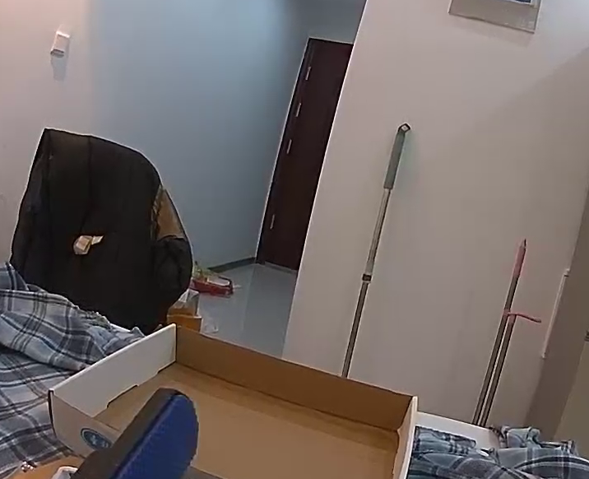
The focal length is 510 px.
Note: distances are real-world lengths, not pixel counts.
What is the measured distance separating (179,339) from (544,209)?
57.92 inches

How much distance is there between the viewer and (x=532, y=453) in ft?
1.210

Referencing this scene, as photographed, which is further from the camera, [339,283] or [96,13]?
[96,13]

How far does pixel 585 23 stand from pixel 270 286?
9.902 ft

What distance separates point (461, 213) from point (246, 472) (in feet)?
4.892

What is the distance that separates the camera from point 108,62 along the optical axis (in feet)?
7.578

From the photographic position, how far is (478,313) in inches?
65.24

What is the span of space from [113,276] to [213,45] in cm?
213.1

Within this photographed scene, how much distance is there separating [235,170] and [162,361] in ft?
11.926

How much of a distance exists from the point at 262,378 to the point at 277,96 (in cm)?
416.4

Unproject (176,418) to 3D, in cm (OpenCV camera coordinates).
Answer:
(-2.7, 3.8, 10.3)

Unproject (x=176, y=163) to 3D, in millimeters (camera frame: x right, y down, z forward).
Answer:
(-775, -483, 3195)

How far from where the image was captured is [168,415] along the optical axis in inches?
3.91

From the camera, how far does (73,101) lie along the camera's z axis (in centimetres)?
216.7

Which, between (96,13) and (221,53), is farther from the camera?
(221,53)

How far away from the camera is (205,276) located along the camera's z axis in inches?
139.83

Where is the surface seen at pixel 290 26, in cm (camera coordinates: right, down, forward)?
(-9.6, -185.0, 417.3)

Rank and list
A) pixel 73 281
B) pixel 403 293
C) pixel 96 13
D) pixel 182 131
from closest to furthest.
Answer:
1. pixel 73 281
2. pixel 403 293
3. pixel 96 13
4. pixel 182 131

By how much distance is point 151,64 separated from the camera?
2.649 meters

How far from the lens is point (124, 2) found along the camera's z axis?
2.260 metres

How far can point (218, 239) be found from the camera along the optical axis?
13.127 feet

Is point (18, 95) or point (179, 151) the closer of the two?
point (18, 95)

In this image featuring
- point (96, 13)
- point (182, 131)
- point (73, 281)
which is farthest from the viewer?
point (182, 131)
